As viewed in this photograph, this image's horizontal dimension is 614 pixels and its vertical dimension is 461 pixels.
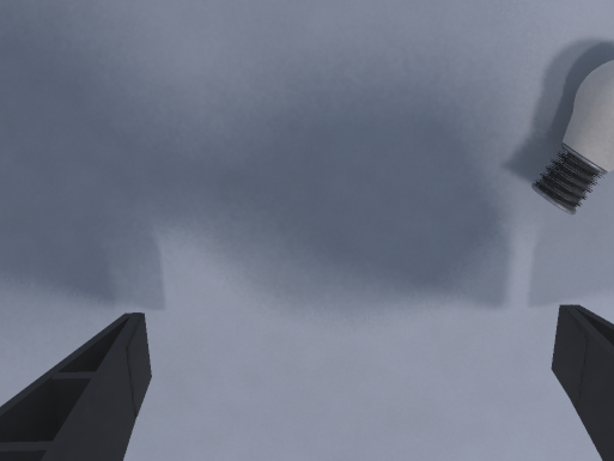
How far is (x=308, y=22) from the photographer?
14.8 centimetres

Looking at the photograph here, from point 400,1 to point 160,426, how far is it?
129mm

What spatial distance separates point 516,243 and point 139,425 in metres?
0.11

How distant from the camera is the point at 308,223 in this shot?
16.6 centimetres

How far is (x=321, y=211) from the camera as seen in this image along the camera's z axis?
0.17 metres

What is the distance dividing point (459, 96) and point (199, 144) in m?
0.06

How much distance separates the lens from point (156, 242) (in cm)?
16.8

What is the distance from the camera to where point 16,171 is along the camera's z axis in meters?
0.16

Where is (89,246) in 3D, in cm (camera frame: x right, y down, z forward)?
(-5.4, 0.4, 16.9)

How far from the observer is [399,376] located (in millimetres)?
183

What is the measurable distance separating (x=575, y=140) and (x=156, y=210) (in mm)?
98

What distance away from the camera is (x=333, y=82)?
15.2 cm

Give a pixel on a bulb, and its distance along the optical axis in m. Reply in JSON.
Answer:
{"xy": [609, 127], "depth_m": 0.138}

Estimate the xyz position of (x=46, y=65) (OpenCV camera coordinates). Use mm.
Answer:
(-59, -37, 152)

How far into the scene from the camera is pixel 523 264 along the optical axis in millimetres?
170
